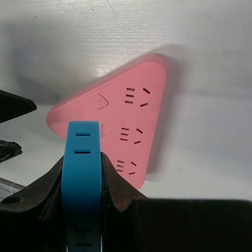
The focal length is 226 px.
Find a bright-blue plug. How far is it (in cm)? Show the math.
Pixel: (83, 188)
Opposite edges: (61, 189), (102, 189)
Apparent size = 102 - 61 = 41 px
Real size ~ 1.6 cm
Distance from the camera = focal length * real size / apparent size = 226 * 1.6 / 41 = 8.8 cm
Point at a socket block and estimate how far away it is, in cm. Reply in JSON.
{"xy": [118, 128], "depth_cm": 22.7}
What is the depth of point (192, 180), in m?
0.257
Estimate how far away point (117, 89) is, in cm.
20.7
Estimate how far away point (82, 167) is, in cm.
10.0
